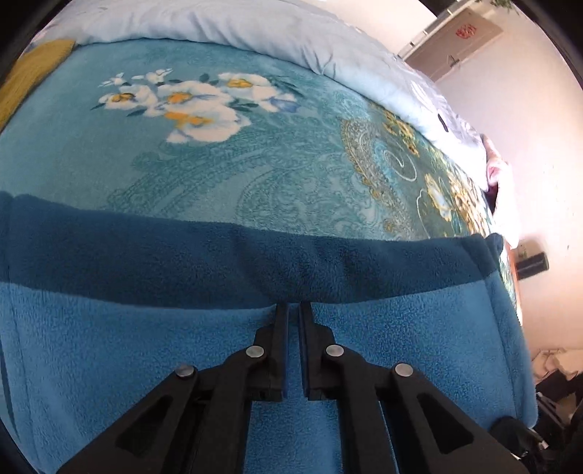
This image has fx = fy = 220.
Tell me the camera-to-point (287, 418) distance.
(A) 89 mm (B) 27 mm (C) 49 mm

A

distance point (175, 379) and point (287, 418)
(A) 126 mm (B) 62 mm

B

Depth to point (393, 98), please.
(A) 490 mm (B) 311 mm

B

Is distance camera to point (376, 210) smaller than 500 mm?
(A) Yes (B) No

A

